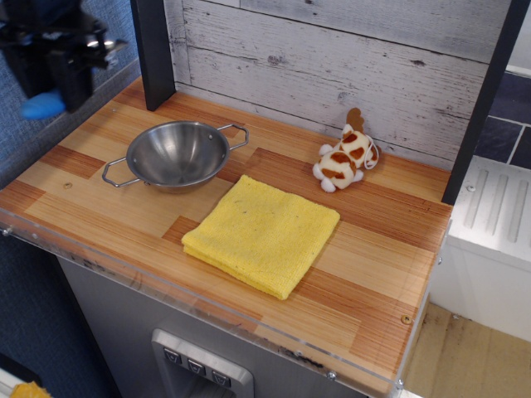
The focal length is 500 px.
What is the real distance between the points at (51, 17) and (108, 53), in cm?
4.0
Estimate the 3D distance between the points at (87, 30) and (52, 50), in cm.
3.9
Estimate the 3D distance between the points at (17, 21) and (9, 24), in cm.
0.9
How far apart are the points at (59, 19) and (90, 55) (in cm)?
2.9
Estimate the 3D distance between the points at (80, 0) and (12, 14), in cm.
4.6
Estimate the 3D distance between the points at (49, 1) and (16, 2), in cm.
1.9
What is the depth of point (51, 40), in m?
0.344
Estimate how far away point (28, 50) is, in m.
0.346
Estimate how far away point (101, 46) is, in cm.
32.8
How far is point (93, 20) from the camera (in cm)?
32.6
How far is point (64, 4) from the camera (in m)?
0.332
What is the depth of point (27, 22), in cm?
32.1
